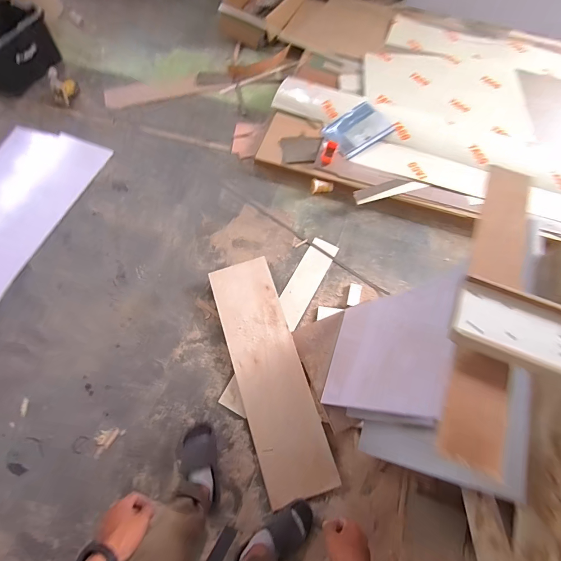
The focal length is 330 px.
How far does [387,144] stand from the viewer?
5.359 feet

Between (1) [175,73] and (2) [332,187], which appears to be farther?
(1) [175,73]

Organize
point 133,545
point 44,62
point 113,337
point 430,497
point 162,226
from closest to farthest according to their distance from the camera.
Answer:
point 133,545
point 430,497
point 113,337
point 162,226
point 44,62

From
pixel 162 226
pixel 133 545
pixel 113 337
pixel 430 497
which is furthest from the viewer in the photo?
pixel 162 226

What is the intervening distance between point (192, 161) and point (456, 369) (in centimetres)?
159.4

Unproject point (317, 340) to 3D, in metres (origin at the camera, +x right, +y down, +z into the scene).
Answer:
(0.142, 0.231, 1.270)

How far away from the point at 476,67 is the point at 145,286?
2064mm

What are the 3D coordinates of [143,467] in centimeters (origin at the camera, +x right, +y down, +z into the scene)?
(-47.4, 64.6, 113.4)

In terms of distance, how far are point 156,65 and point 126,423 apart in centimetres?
202.8

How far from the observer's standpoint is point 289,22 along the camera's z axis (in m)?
2.052

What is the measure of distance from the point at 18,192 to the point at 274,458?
175.0 centimetres

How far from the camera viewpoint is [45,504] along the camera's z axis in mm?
1074

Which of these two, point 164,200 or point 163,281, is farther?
point 164,200

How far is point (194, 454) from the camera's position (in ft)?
3.581

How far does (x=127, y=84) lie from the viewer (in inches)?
78.88

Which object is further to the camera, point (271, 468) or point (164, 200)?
point (164, 200)

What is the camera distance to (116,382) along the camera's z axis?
123.4 centimetres

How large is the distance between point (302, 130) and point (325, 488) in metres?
1.586

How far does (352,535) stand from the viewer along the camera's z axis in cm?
60.1

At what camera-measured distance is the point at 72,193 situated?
1764mm

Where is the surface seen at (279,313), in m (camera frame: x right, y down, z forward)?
(-0.003, 0.130, 1.300)

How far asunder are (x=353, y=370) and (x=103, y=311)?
1.029 meters

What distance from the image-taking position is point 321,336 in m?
1.290
